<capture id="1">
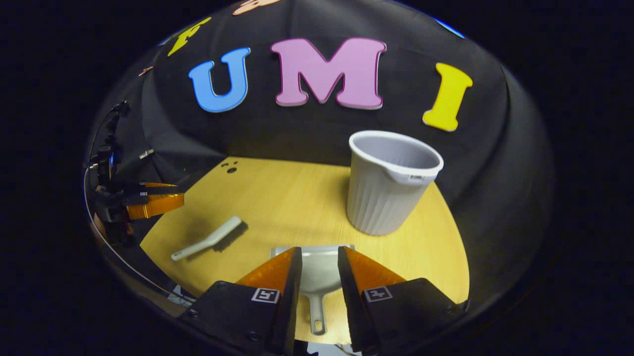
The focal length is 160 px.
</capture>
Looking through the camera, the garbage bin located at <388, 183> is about two hundred thirty-four millimetres away.
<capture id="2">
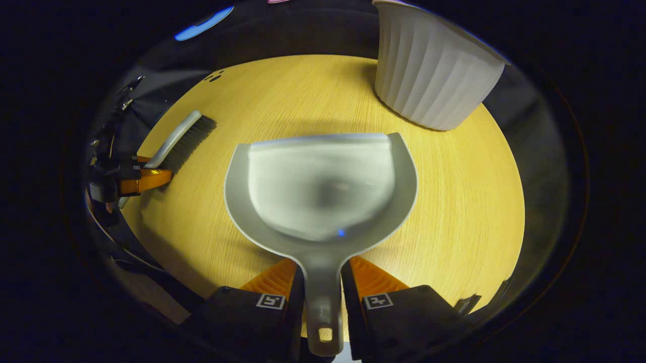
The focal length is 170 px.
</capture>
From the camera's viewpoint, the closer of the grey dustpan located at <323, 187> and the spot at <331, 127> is the grey dustpan located at <323, 187>.
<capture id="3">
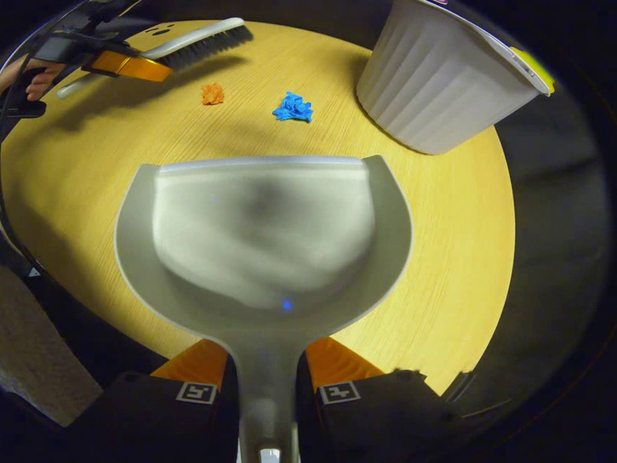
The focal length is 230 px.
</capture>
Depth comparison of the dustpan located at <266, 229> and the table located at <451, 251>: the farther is the table.
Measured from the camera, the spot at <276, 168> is one hundred eighty-seven millimetres away.
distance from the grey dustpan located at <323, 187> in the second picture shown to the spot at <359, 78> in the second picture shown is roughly two hundred eighty-nine millimetres
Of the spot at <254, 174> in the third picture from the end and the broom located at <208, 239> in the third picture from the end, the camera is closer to the broom located at <208, 239> in the third picture from the end.
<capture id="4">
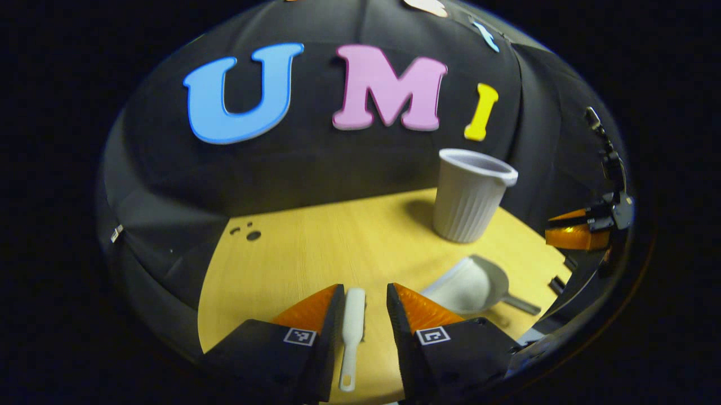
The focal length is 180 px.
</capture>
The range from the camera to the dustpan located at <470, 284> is three hundred thirteen millimetres.
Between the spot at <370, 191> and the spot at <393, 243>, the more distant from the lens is the spot at <370, 191>.
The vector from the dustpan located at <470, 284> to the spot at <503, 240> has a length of two hundred sixty-one millimetres.
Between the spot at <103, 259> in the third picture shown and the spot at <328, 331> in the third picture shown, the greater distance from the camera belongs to the spot at <103, 259> in the third picture shown.
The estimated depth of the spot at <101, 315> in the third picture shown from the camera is one hundred sixty-three millimetres.
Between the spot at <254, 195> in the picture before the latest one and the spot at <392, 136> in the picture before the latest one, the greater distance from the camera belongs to the spot at <392, 136> in the picture before the latest one.
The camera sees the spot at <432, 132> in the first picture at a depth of three hundred ninety-nine millimetres.
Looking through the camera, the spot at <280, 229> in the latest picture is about five hundred thirteen millimetres away.
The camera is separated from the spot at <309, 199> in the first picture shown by five hundred twenty-one millimetres.
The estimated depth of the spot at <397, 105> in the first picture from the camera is three hundred seventy-four millimetres.
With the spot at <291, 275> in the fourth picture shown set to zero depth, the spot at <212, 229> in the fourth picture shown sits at eighty-eight millimetres.
